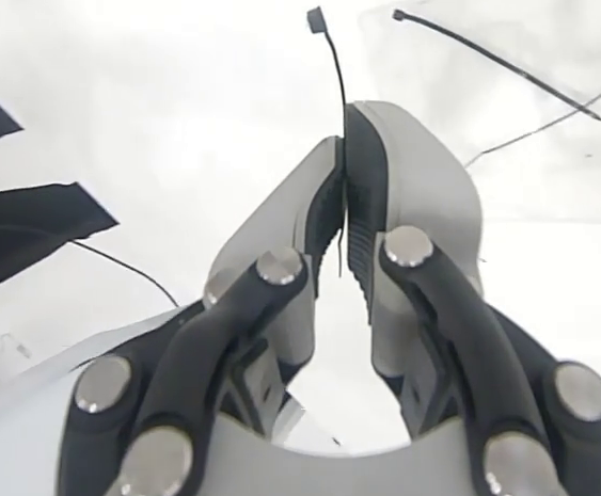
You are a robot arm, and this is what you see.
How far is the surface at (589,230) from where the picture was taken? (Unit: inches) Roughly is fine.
~8in
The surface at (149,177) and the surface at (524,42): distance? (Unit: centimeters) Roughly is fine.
~30cm
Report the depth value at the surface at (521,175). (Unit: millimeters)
~204mm
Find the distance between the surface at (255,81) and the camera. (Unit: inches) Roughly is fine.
~10in
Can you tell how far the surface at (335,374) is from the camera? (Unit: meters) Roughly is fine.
~0.37m
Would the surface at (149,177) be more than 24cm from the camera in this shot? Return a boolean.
true
